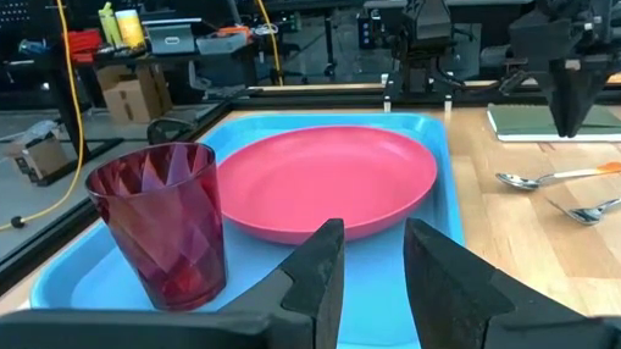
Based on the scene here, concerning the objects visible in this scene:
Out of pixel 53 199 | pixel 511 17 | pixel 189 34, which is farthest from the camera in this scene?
pixel 53 199

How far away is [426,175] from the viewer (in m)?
0.437

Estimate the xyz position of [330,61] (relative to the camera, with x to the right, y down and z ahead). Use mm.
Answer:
(204, -1164, 4049)

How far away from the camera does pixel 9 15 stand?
252.3 centimetres

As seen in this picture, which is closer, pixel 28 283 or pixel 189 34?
pixel 28 283

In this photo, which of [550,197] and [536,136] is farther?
[536,136]

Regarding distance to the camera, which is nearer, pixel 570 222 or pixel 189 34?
pixel 570 222

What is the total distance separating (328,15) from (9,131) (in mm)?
3954

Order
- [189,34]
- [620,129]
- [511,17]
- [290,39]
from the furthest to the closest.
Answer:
[290,39] > [189,34] > [511,17] > [620,129]

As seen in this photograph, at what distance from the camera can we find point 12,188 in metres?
3.317

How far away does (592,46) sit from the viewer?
352 millimetres

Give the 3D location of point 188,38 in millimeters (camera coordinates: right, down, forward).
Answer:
(-742, -831, 2442)

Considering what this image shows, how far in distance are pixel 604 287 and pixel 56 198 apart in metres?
3.475

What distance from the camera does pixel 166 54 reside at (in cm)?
245.7

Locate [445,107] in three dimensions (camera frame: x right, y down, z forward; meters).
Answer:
(0.260, -0.128, 0.740)

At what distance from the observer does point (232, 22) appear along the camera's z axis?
298.2cm

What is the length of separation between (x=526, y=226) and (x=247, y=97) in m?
0.642

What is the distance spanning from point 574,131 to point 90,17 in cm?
336.5

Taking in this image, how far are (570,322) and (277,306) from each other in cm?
4.0

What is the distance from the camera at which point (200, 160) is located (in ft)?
1.130

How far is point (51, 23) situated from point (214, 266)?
2789 mm

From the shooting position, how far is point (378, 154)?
53.0 cm

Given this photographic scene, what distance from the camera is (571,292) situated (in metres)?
0.311
